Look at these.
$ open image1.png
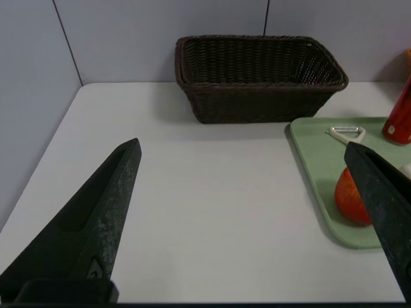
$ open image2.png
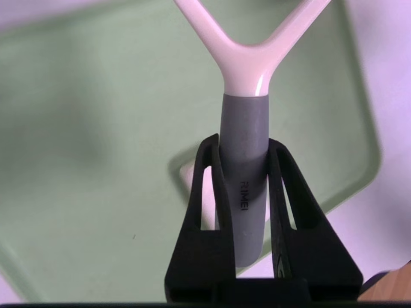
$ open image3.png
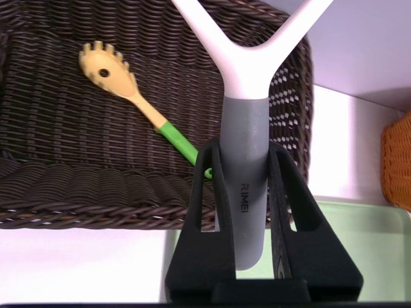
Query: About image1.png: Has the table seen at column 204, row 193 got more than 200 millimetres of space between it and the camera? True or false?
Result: true
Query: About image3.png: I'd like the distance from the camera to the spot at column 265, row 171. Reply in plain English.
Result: The camera is separated from the spot at column 265, row 171 by 149 millimetres.
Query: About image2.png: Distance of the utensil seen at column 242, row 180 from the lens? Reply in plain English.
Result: The scene depth at the utensil seen at column 242, row 180 is 143 millimetres.
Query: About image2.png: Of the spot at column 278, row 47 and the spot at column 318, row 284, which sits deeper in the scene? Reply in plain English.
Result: As for the spot at column 278, row 47 and the spot at column 318, row 284, the farther away is the spot at column 278, row 47.
